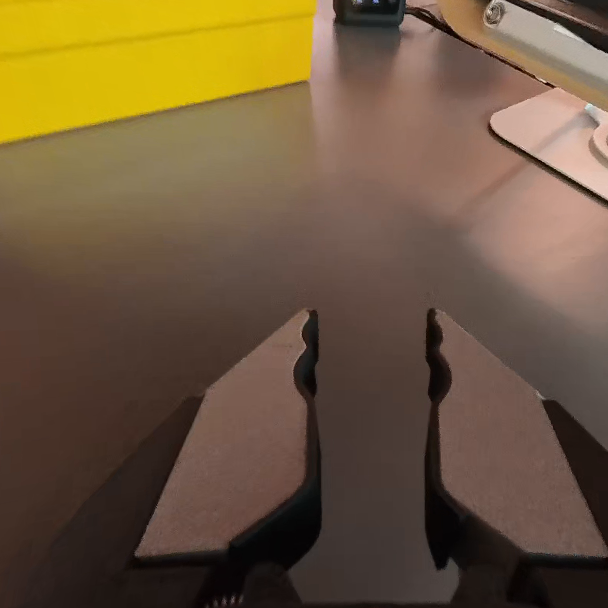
[INFO] distance from camera to the tabletop @ (415,188): 30.5 centimetres
[INFO] distance from camera to the surface at (42,433): 19.4 centimetres
[INFO] measured depth of the surface at (46,486): 17.8 centimetres
